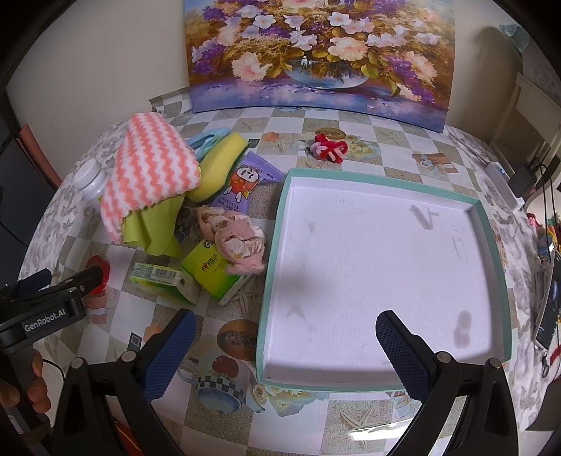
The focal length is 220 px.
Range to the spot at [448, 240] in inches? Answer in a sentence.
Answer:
The camera is separated from the spot at [448, 240] by 8.7 inches.
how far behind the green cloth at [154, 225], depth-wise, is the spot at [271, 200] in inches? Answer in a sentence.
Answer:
The distance from the camera to the spot at [271, 200] exceeds that to the green cloth at [154, 225] by 3.0 inches.
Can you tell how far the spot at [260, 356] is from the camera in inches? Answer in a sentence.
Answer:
The distance from the camera to the spot at [260, 356] is 6.4 inches.
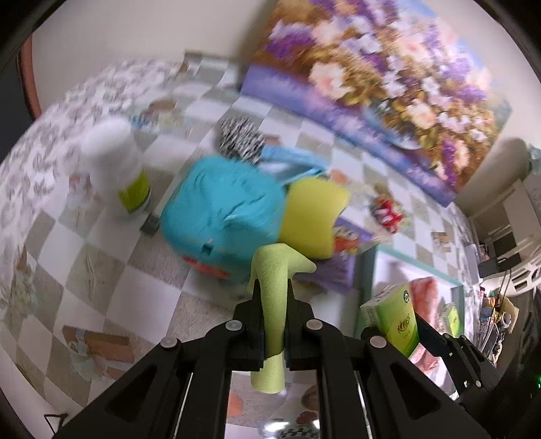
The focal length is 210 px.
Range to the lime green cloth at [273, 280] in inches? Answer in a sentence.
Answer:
The camera is separated from the lime green cloth at [273, 280] by 3.6 inches.
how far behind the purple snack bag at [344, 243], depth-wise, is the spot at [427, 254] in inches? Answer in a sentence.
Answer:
The distance from the camera to the spot at [427, 254] exceeds that to the purple snack bag at [344, 243] by 3.8 inches.
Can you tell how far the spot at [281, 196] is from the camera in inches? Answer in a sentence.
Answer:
The distance from the camera to the spot at [281, 196] is 6.2 inches.
